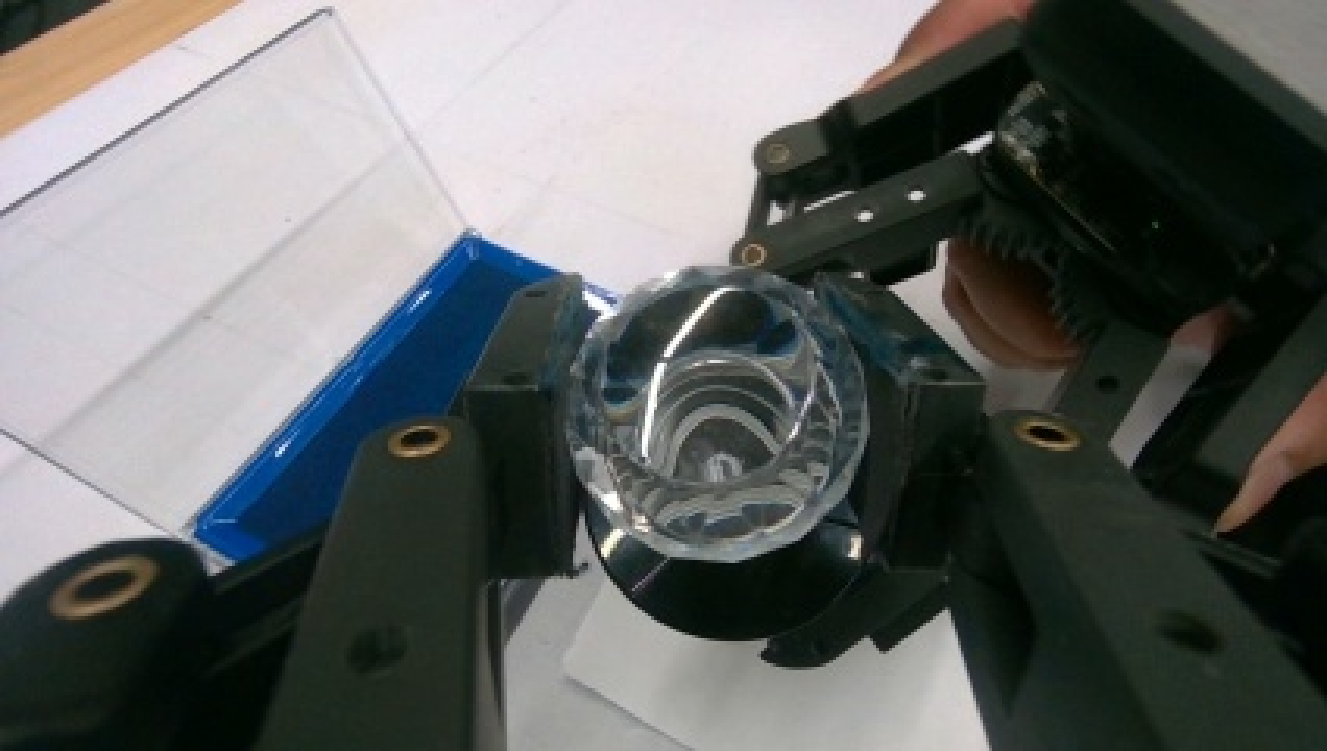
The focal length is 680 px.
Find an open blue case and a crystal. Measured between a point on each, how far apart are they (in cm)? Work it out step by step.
Open blue case: at (377, 389), depth: about 21.4 cm
Crystal: at (715, 411), depth: about 9.2 cm
Difference across the image: about 9.7 cm
Depth difference = 21.4 - 9.2 = 12.2 cm
Total distance = sqrt(difference across the image^2 + depth difference^2) = sqrt(9.7^2 + 12.2^2) = 15.6 cm
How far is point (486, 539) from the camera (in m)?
0.065
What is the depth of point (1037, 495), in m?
0.067
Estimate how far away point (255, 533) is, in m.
0.187
